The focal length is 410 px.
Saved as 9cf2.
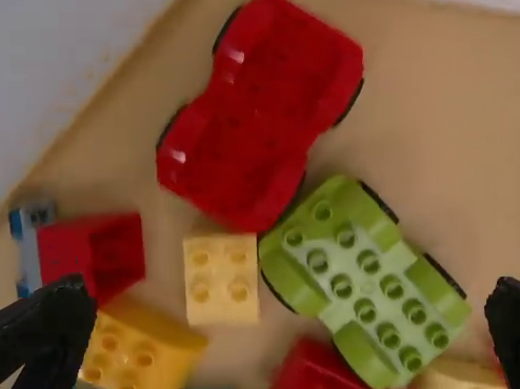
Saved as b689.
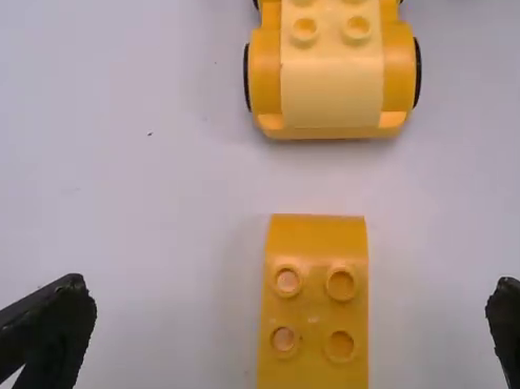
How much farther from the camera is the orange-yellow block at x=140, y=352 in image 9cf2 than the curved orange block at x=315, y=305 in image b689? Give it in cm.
7
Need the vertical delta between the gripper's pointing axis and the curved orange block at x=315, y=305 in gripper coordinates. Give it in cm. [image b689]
2 down
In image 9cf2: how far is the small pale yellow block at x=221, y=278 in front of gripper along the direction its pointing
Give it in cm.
7
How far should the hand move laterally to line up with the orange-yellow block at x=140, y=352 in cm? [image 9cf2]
7 to the left
